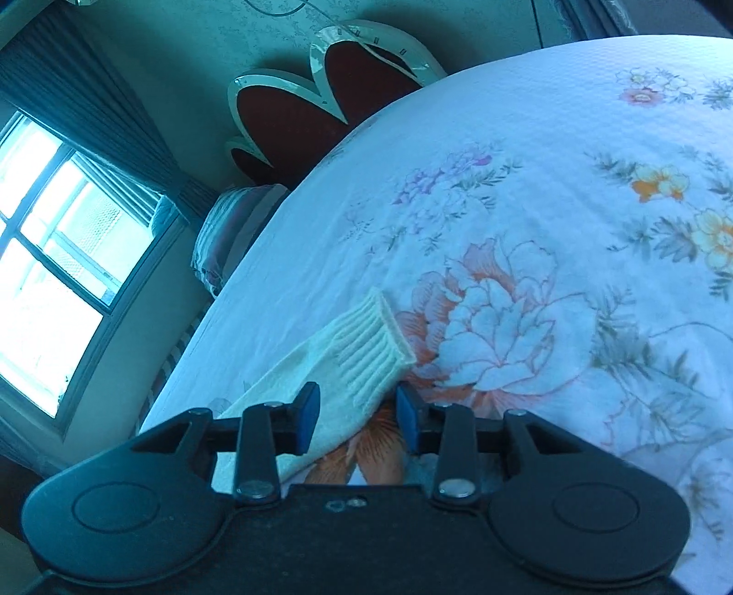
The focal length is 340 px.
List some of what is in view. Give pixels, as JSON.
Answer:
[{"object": "ribbed cuff", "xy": [374, 341]}]

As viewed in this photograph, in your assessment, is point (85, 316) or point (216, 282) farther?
point (85, 316)

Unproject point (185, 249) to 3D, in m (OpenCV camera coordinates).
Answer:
(-1.001, -0.365, 1.767)

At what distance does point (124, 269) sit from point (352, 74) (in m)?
1.724

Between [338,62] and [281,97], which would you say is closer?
[338,62]

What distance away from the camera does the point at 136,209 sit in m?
1.770

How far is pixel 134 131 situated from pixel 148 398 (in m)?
1.532

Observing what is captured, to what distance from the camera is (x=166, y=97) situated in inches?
57.54

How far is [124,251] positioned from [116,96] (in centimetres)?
97.2

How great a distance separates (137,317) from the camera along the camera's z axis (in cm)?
167.1

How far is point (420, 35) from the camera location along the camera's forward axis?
1.948 feet

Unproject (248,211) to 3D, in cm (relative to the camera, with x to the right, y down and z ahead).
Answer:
(-41.8, -38.1, 120.4)

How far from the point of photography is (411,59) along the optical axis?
0.619 metres

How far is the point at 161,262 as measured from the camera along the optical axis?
5.612 feet

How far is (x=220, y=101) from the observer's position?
1.361 metres

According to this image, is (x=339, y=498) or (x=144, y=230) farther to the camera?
(x=144, y=230)

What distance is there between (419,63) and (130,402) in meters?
2.146

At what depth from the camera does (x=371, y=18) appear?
0.597 metres
